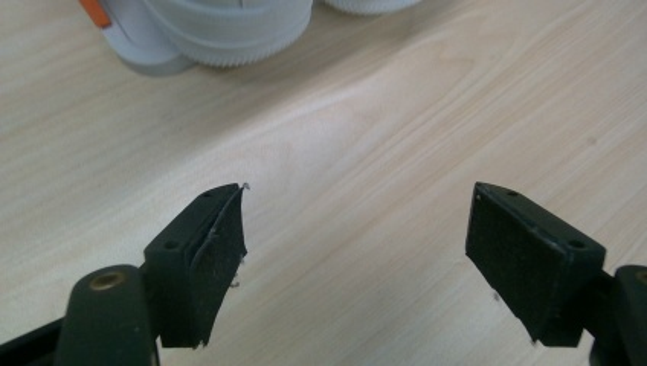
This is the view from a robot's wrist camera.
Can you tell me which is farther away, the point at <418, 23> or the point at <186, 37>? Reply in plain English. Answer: The point at <418, 23> is the farther one.
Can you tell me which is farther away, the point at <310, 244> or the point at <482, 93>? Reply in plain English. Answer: The point at <482, 93> is the farther one.
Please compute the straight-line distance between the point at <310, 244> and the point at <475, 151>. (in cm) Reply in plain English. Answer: I get 11.4cm.
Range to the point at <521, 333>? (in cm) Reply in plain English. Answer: The point at <521, 333> sits about 18.1cm away.
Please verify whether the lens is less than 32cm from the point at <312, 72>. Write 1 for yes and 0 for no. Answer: 1
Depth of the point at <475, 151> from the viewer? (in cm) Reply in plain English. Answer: It's roughly 20.0cm from the lens.
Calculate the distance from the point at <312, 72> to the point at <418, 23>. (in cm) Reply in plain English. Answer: Close to 8.1cm.
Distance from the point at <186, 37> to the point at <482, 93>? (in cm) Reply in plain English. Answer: The distance is about 17.5cm.
